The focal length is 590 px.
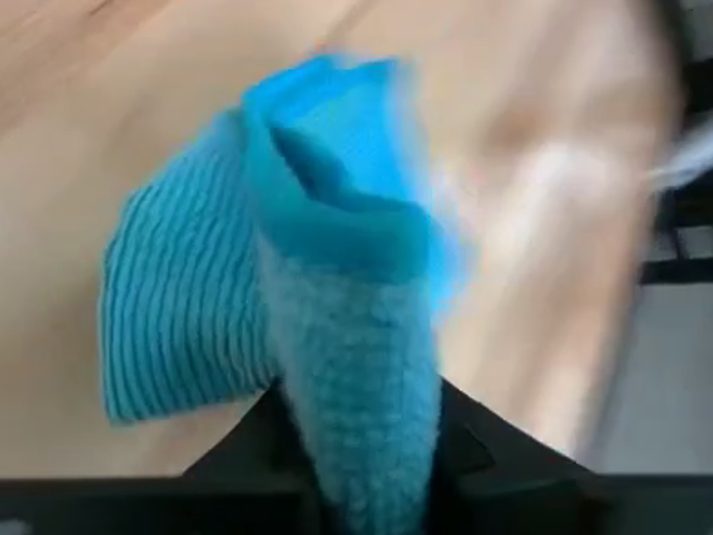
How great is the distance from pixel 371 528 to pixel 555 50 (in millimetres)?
355

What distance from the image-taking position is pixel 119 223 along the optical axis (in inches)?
5.96

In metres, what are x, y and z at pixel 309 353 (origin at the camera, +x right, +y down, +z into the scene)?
(-0.006, 0.011, 0.075)

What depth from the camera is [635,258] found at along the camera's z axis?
437 millimetres

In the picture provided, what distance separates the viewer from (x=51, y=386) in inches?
5.42

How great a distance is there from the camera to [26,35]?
0.137 m

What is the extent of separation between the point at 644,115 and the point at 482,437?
0.470 m

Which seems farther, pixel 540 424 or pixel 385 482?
pixel 540 424

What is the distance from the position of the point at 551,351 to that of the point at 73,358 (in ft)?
0.851

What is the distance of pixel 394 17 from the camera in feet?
0.815

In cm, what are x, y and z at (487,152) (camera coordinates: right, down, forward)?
(6.3, -5.6, 29.6)

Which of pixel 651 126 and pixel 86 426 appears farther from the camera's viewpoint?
pixel 651 126

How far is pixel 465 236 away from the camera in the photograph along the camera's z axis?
0.911 feet

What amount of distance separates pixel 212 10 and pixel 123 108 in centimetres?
4.8

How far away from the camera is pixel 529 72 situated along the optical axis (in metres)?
0.335

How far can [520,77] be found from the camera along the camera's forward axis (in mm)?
327

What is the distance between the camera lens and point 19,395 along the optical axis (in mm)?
132

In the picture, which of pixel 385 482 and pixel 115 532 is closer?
pixel 115 532

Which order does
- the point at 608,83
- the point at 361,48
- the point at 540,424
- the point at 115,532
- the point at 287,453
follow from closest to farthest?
the point at 115,532
the point at 287,453
the point at 361,48
the point at 540,424
the point at 608,83

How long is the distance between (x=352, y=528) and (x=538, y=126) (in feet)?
1.016

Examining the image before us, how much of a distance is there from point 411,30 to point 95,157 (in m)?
0.159

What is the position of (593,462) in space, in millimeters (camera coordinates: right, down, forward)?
(136, 113, 361)

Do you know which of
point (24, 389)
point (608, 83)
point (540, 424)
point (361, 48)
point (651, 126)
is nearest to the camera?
point (24, 389)
